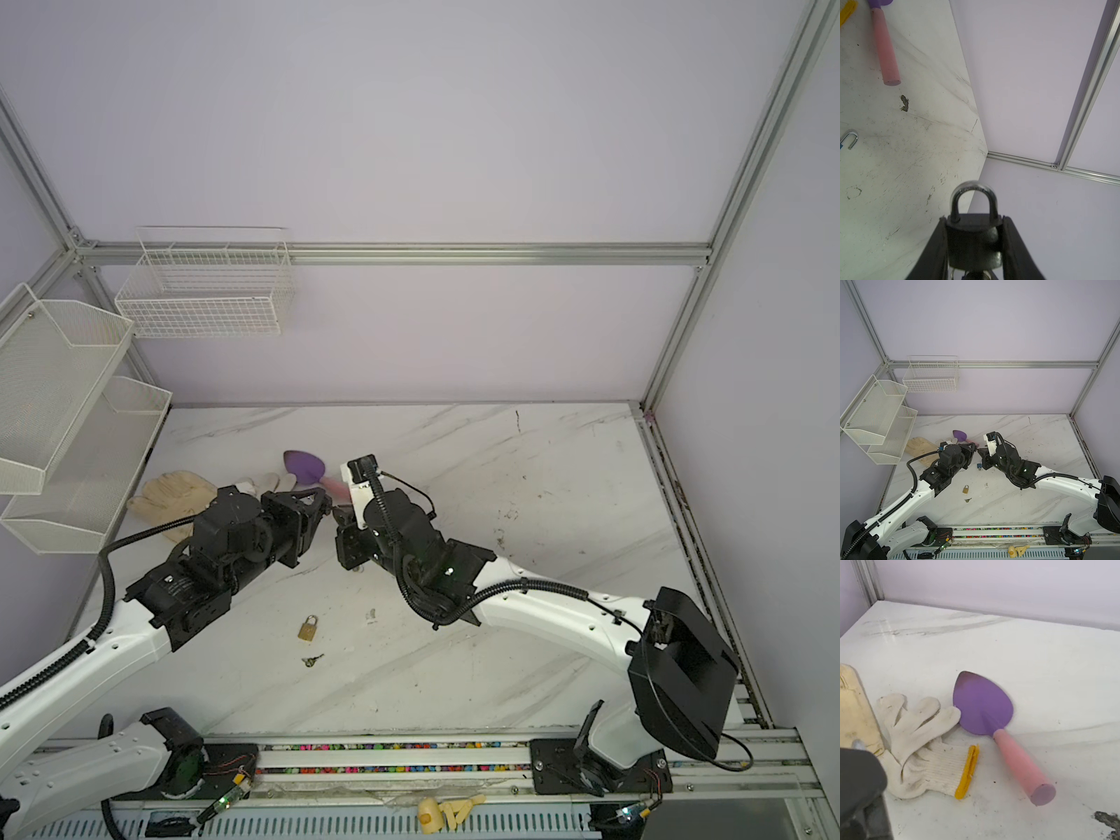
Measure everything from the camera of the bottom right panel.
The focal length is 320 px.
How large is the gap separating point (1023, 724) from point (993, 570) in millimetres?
281

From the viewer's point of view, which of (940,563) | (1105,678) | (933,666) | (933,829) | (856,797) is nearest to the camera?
(856,797)

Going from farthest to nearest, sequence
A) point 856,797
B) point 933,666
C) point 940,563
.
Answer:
point 940,563 > point 933,666 > point 856,797

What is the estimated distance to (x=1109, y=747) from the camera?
0.402 metres

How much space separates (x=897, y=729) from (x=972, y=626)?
0.240 m

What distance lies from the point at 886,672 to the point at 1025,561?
0.270 m

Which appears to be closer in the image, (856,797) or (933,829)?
(856,797)

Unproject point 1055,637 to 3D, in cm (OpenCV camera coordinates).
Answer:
(10.3, -8.5, 53.7)

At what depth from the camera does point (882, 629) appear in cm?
62.0

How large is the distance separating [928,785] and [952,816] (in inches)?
1.75

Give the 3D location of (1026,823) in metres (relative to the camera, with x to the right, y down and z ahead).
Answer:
(0.043, 0.118, 0.347)

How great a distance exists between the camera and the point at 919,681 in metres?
0.507

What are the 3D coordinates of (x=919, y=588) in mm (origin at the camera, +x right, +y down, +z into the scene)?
(-130, -216, 677)

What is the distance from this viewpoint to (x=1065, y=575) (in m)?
0.545

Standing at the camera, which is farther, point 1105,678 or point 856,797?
point 1105,678

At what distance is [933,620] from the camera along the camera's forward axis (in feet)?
2.012

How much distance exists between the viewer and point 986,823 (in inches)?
13.68

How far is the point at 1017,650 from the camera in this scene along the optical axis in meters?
0.527

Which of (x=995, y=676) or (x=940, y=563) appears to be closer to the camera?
(x=995, y=676)

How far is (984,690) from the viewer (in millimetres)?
462

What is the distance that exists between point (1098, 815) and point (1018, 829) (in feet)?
0.248

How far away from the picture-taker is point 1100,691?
45.7 cm

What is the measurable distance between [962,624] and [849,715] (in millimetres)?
254
